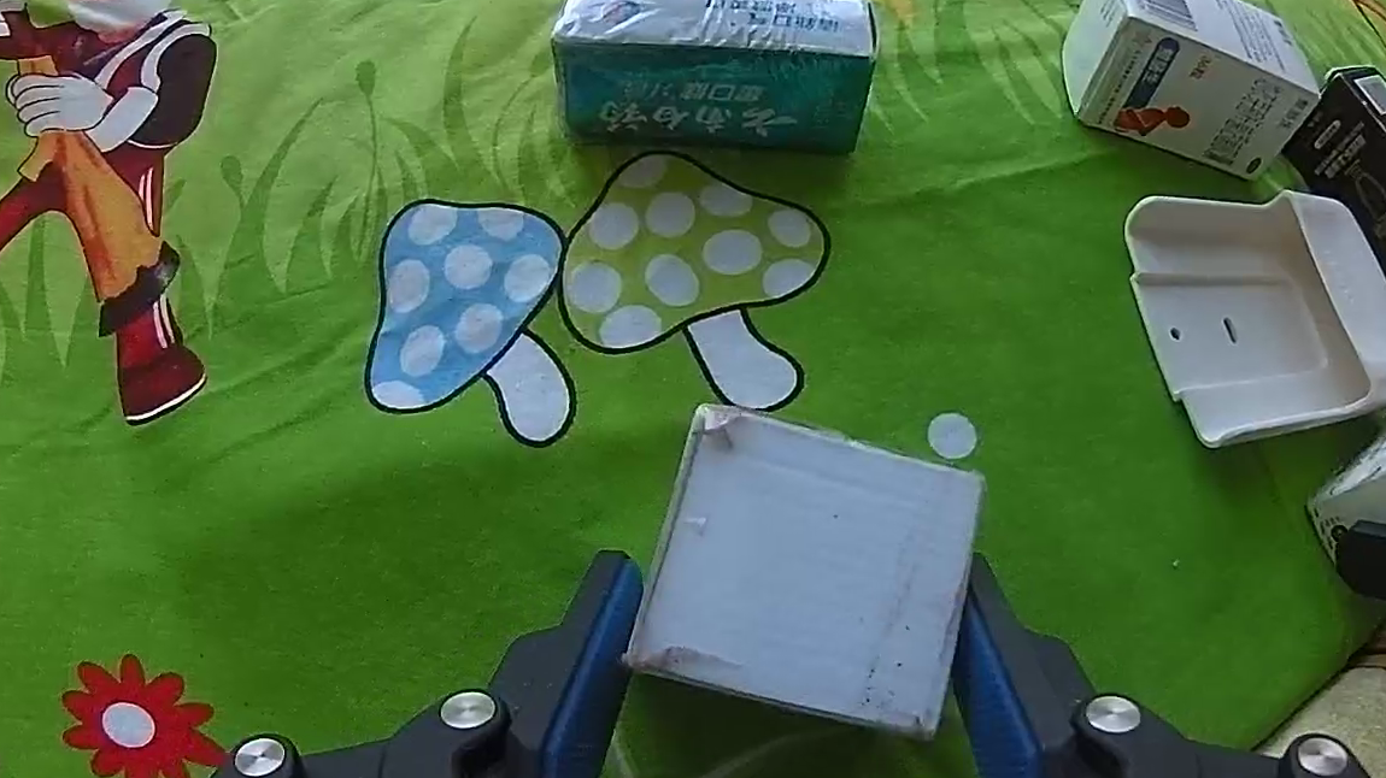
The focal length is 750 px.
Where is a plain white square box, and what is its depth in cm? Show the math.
Location: (811, 576)
Endpoints: (659, 533), (963, 609)
Span in the image = √((963 - 659)² + (609 - 533)²) = 313 px
Physical span ≈ 4.5 cm
Depth = focal length × physical span / span in the image = 750 × 4.5 / 313 = 10.8 cm
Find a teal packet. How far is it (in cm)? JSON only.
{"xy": [714, 77], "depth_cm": 14.9}
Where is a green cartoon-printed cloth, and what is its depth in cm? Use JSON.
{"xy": [920, 289], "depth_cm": 16.0}
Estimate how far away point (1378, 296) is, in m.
0.153
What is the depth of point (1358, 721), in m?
0.120
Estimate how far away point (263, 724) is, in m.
0.103
